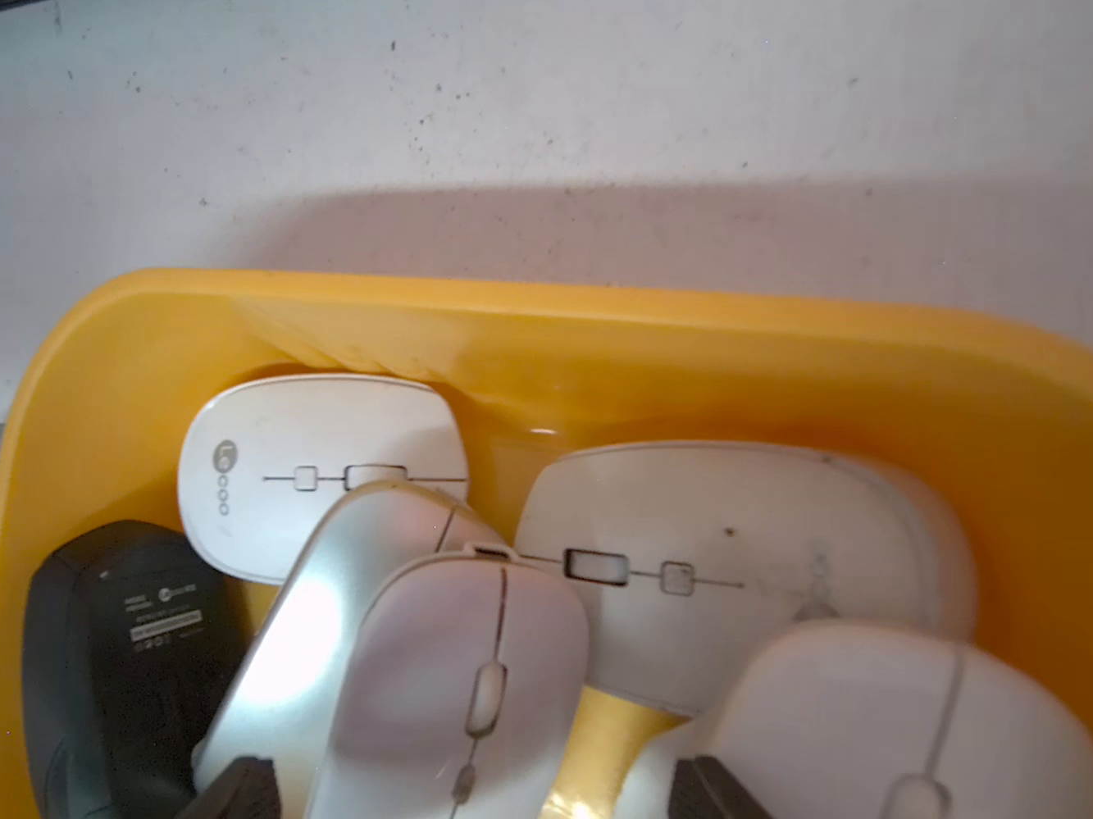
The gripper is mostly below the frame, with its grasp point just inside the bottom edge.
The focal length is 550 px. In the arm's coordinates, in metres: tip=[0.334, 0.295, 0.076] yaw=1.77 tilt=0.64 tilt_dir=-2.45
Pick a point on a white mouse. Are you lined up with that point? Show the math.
White mouse: at (295, 439)
Where the gripper would land if lowered vertically: (523, 745)
Error right in the image ≈ -0.077 m
Error up in the image ≈ 0.068 m
Image right, in the arm's axes = (cos(yaw), sin(yaw)) = (cos(1.77), sin(1.77)) = (-0.198, 0.980)
Image up, in the arm's axes = (-sin(yaw), cos(yaw)) = (-0.980, -0.198)
Move = error right · image right + error up · image up = -0.077 · (-0.198, 0.980) + 0.068 · (-0.980, -0.198) = (-0.051, -0.089) m
Goal = tip + move = (0.334, 0.295) + (-0.051, -0.089) = (0.283, 0.206) m
Length of the move = √((-0.051)² + (-0.089)²) = 0.103 m
Lined up (within 0.02 m)? 0.103 ≥ 0.02, so no
